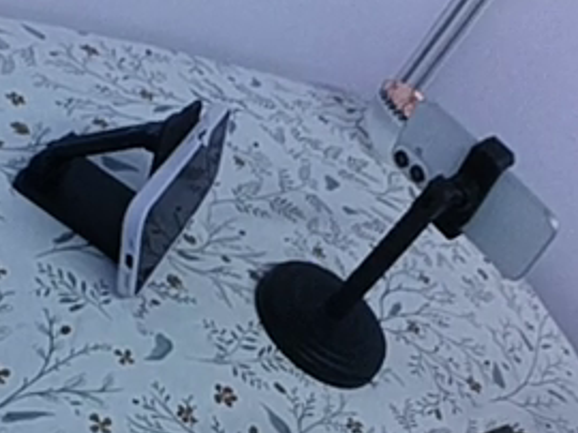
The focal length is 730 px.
<question>Need depth of the point at x=454, y=86 from the camera.</question>
<answer>Somewhere near 102.1 cm.</answer>
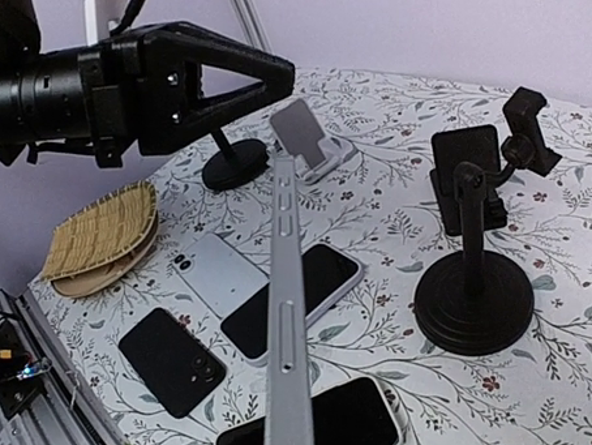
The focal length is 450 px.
<question>Need depth of the point at x=442, y=219 from the camera.</question>
<answer>Somewhere near 46.8 cm.</answer>
